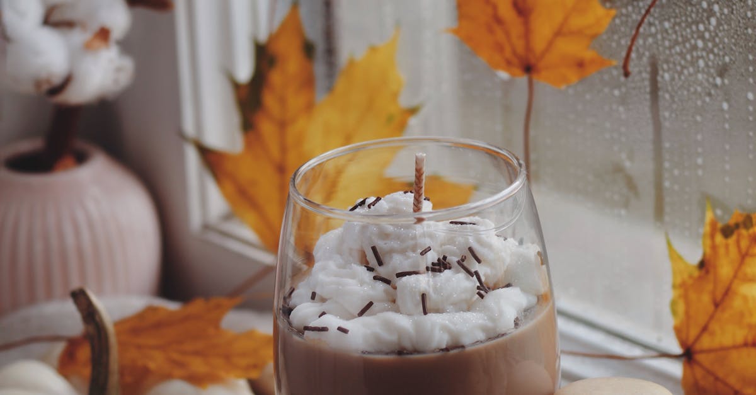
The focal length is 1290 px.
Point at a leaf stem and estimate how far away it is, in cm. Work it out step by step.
Position in the image: (621, 356)
Edge pixels: (561, 351), (683, 356)
Size in pixels = sqrt((683 - 561)^2 + (356 - 351)^2) = 122 px
True size ≈ 4.7 cm
Depth = focal length * true size / size in pixels = 1290 * 4.7 / 122 = 49.7 cm
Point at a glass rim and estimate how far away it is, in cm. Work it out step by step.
Position in the image: (409, 215)
Edge pixels: (288, 188), (525, 177)
Size in pixels = sqrt((525 - 288)^2 + (188 - 177)^2) = 237 px
True size ≈ 7.3 cm
Depth = focal length * true size / size in pixels = 1290 * 7.3 / 237 = 39.7 cm
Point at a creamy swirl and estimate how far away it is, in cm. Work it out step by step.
Position in the image: (409, 271)
Edge pixels: (291, 294), (545, 274)
Size in pixels = sqrt((545 - 291)^2 + (294 - 274)^2) = 255 px
True size ≈ 7.7 cm
Depth = focal length * true size / size in pixels = 1290 * 7.7 / 255 = 39.0 cm
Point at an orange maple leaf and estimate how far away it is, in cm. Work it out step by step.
Position in the image: (306, 128)
Edge pixels: (229, 203), (397, 40)
Size in pixels = sqrt((397 - 229)^2 + (203 - 40)^2) = 234 px
True size ≈ 10.6 cm
Depth = focal length * true size / size in pixels = 1290 * 10.6 / 234 = 58.4 cm
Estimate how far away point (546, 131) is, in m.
0.546
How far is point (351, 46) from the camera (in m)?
0.642
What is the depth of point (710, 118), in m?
0.479
